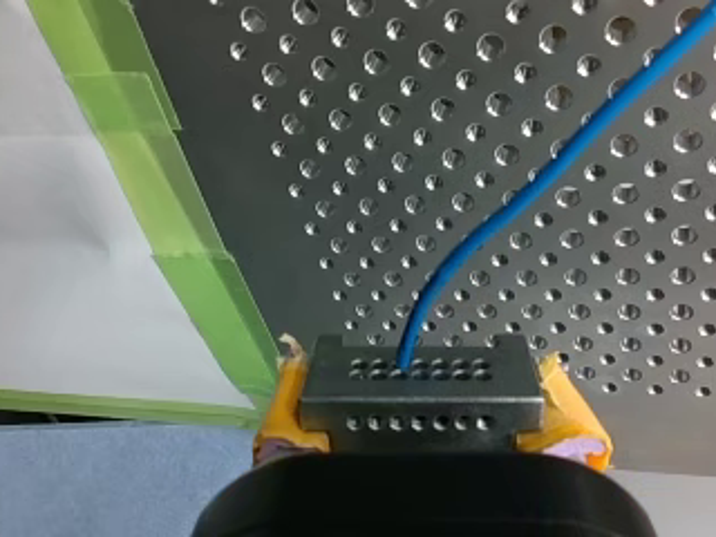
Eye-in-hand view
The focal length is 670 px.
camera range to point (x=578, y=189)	24.9 cm
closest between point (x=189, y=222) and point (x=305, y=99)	point (x=305, y=99)
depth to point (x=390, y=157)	26.5 cm
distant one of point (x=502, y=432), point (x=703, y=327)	point (x=703, y=327)
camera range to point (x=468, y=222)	27.5 cm
